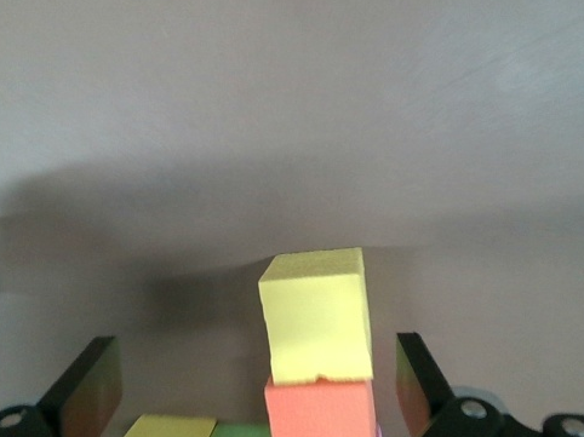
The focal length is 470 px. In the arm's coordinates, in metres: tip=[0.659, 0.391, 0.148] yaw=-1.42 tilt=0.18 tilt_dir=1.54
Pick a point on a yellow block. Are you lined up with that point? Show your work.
Yellow block: at (313, 292)
Where the gripper would land: (312, 239)
Error right in the picture ~ 0.008 m
Error up in the picture ~ -0.015 m
Picture right, in the arm's axes = (cos(yaw), sin(yaw)) = (cos(-1.42), sin(-1.42)) = (0.150, -0.989)
Picture up, in the arm's axes = (-sin(yaw), cos(yaw)) = (0.989, 0.150)
Move = error right * picture right + error up * picture up = 0.008 * (0.150, -0.989) + (-0.015) * (0.989, 0.150) = (-0.014, -0.010) m
Target = tip + move = (0.659, 0.391) + (-0.014, -0.010) = (0.645, 0.381) m
Length of the move = sqrt((-0.014)**2 + (-0.010)**2) = 0.017 m
Lined up (within 0.02 m)? 0.017 < 0.02, so yes
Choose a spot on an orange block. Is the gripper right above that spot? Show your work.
Orange block: at (324, 419)
Where the gripper would land: (312, 239)
Error right in the picture ~ 0.013 m
Error up in the picture ~ -0.089 m
Picture right, in the arm's axes = (cos(yaw), sin(yaw)) = (cos(-1.42), sin(-1.42)) = (0.150, -0.989)
Picture up, in the arm's axes = (-sin(yaw), cos(yaw)) = (0.989, 0.150)
Move = error right * picture right + error up * picture up = 0.013 * (0.150, -0.989) + (-0.089) * (0.989, 0.150) = (-0.086, -0.026) m
Target = tip + move = (0.659, 0.391) + (-0.086, -0.026) = (0.573, 0.365) m
Length of the move = sqrt((-0.086)**2 + (-0.026)**2) = 0.090 m
Lined up (within 0.02 m)? 0.090 >= 0.02, so no
